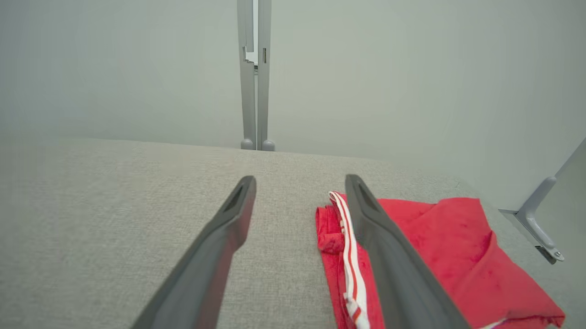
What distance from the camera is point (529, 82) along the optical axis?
2.021 feet

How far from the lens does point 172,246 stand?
227 millimetres

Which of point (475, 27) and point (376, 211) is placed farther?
point (475, 27)

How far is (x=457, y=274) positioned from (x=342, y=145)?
1.822 feet

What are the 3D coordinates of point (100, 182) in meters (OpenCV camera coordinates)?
(-0.259, 0.025, 0.296)

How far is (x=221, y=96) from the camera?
641 mm

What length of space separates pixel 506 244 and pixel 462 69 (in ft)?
1.70

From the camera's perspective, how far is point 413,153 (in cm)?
74.8

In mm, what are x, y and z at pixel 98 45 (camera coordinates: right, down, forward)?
(-506, -309, 563)

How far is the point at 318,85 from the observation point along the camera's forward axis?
626mm

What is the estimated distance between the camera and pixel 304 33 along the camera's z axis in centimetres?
55.7

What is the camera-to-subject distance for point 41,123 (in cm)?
67.9

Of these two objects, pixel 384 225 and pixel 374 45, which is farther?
pixel 374 45

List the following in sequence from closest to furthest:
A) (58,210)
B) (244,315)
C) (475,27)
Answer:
(244,315), (58,210), (475,27)

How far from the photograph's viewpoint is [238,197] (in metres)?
0.10

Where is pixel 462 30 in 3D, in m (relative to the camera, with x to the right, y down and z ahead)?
(0.427, -0.335, 0.552)

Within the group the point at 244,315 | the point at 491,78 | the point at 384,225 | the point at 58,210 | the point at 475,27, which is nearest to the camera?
the point at 384,225

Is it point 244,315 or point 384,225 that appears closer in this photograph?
point 384,225

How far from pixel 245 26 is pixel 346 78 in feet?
0.96

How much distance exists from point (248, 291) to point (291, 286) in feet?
0.13

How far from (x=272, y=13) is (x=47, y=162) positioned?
52.4cm

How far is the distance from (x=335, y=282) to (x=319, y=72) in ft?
1.75

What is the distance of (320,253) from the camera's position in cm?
23.9
